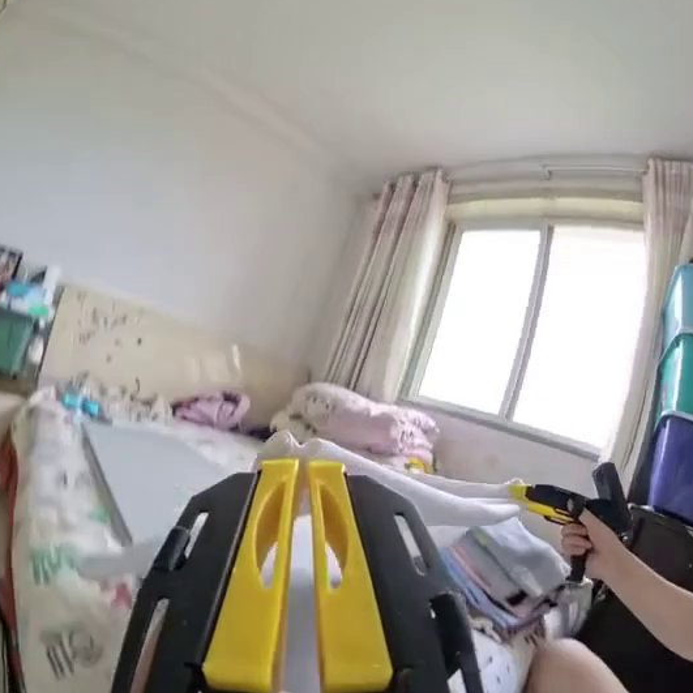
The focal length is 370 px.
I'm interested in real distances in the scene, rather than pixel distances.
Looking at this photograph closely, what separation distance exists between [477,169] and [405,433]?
2.317 m

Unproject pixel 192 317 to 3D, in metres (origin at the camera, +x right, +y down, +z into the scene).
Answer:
(-1.092, -0.247, 2.536)

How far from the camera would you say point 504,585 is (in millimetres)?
659

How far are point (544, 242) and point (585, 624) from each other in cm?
247.1

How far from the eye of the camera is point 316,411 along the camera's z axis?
2.162m

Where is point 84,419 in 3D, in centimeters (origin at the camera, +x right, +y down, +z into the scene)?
(-111.4, 24.8, 129.2)

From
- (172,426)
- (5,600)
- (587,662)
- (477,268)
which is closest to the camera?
(5,600)

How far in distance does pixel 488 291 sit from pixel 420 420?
52.25 inches

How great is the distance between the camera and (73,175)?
6.374 feet

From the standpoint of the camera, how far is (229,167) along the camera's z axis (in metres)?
2.721

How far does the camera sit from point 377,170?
11.153 feet

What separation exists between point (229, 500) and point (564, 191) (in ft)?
9.899

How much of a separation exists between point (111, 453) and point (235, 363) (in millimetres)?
1795

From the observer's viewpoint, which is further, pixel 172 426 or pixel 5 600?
pixel 172 426

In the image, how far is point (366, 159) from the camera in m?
3.289

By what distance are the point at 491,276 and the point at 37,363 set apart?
122.40 inches

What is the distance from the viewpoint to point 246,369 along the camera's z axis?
2.811 metres

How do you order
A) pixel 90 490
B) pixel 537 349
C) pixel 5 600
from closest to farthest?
pixel 5 600, pixel 90 490, pixel 537 349

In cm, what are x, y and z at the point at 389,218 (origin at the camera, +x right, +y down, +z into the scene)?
(38.5, -113.1, 322.0)

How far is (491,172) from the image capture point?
279.8 centimetres

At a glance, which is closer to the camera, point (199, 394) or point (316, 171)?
point (199, 394)

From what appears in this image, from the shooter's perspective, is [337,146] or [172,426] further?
[337,146]

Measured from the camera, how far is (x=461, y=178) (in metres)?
3.019
